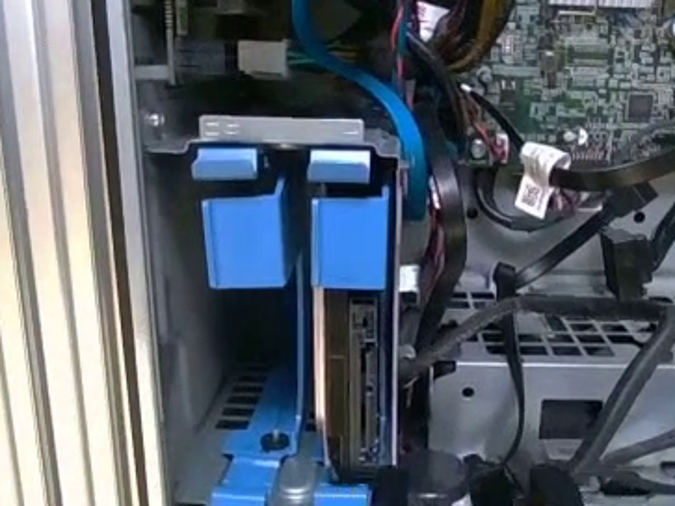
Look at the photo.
<question>Estimate the distance from the camera to point (625, 157). Answer in a sentence.</question>
<answer>Point (625, 157) is at a depth of 32.4 centimetres.</answer>
<question>Work out how far point (328, 84) is from point (149, 428). Answer in a sentence.</question>
<answer>The actual distance between point (328, 84) and point (149, 428) is close to 13.0 centimetres.</answer>
<question>How far is point (642, 402) to point (625, 157)? Answer in a sentence.</question>
<answer>The actual distance between point (642, 402) and point (625, 157) is close to 11.5 centimetres.</answer>
<question>camera to point (149, 428) distance pls
Answer in a sentence.</question>
<answer>Point (149, 428) has a depth from the camera of 21.5 centimetres.</answer>
<question>What's the distance to point (499, 112) from the camera position? Answer in a sentence.</question>
<answer>The camera is separated from point (499, 112) by 32.3 centimetres.</answer>
<question>Which one is more in the foreground, point (67, 319) or point (521, 222)? Answer in a sentence.</question>
<answer>When point (67, 319) and point (521, 222) are compared by distance to the camera, the closer is point (521, 222).</answer>
<question>Along the viewing direction, how far away is point (642, 402)? Answer in a sentence.</question>
<answer>The photo places point (642, 402) at a depth of 27.1 centimetres.</answer>
<question>Find the depth of point (328, 84). Answer in a sentence.</question>
<answer>The z-distance from the camera to point (328, 84) is 26.4 centimetres.</answer>
